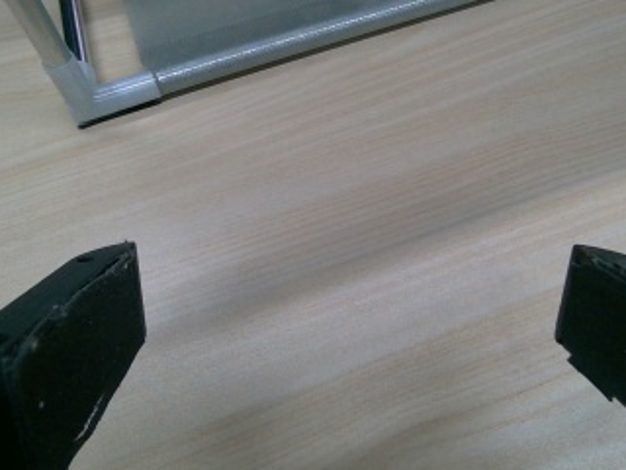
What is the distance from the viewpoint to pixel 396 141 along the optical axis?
16.5cm

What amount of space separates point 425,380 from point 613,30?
0.183 metres

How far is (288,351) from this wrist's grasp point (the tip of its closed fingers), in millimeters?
35

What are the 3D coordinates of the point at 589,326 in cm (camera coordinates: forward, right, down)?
(8.1, 5.3, 1.7)

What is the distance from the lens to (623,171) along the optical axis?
0.508ft

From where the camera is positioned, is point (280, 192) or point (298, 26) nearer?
point (280, 192)

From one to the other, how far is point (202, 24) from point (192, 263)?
12.2 centimetres

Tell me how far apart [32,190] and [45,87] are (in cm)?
5.8

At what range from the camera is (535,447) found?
114mm

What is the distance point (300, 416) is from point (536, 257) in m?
0.091

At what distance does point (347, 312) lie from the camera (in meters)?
0.134

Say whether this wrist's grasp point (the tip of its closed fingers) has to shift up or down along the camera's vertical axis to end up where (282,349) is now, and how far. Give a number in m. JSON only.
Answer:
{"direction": "down", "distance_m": 0.027}

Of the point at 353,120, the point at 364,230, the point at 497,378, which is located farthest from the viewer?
the point at 353,120

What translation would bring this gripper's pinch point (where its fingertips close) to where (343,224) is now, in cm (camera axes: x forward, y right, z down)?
(3.5, 0.1, -1.1)

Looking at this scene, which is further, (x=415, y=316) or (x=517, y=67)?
(x=517, y=67)

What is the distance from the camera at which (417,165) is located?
0.523 ft

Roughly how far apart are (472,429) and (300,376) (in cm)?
5.0

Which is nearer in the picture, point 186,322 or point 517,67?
point 186,322

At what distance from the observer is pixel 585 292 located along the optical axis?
3.20 inches

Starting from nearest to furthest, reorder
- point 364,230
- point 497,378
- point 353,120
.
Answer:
point 497,378 → point 364,230 → point 353,120

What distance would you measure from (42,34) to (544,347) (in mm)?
192

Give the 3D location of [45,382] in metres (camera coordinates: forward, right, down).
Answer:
(0.060, -0.038, 0.021)

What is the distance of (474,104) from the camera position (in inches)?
6.82

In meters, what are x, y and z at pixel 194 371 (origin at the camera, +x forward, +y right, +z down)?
(0.126, -0.035, 0.041)

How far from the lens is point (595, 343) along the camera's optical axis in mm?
80

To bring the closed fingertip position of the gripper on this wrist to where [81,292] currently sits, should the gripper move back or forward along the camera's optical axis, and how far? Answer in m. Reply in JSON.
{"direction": "back", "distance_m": 0.045}

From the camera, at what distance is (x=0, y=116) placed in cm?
18.1
